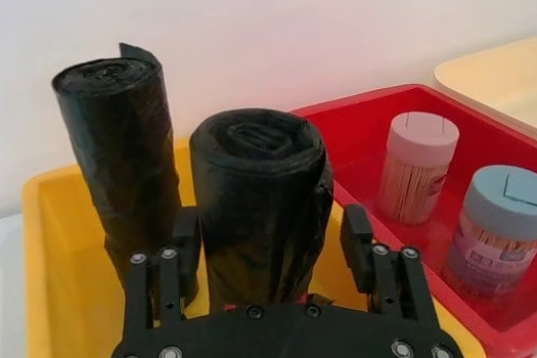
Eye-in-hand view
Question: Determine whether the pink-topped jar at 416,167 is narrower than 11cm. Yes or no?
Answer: Yes.

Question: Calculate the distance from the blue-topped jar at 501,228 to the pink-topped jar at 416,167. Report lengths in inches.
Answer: 3.8in.

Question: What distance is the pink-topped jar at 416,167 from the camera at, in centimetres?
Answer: 34.1cm.

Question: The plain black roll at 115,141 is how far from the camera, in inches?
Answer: 7.3in.

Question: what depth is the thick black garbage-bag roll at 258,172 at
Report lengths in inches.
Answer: 5.6in.

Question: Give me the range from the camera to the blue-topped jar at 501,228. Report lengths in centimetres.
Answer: 25.7cm.

